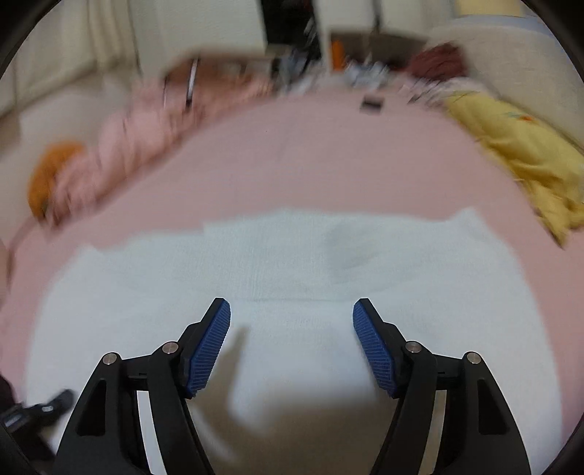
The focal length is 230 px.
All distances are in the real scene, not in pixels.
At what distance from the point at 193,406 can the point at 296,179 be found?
7.89 inches

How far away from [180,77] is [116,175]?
0.547 metres

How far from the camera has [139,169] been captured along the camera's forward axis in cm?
30.0

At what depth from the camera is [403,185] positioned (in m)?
0.192

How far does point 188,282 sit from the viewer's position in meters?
0.142

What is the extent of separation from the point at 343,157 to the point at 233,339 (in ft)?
0.695

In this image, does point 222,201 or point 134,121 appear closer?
point 222,201

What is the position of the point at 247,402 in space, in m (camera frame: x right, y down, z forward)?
(-0.021, 0.077, 0.090)

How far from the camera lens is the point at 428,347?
93 millimetres

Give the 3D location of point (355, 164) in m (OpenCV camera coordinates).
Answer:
(0.069, -0.087, 0.222)

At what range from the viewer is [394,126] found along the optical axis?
303 millimetres

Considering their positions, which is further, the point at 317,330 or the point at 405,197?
the point at 405,197

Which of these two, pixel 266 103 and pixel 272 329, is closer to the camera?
pixel 272 329

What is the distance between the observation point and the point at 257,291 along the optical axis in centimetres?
13.2

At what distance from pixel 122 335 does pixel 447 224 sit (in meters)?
0.259

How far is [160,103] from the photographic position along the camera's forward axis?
1.521 ft

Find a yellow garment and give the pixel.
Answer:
[529,160]

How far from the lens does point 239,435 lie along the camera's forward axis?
78 millimetres
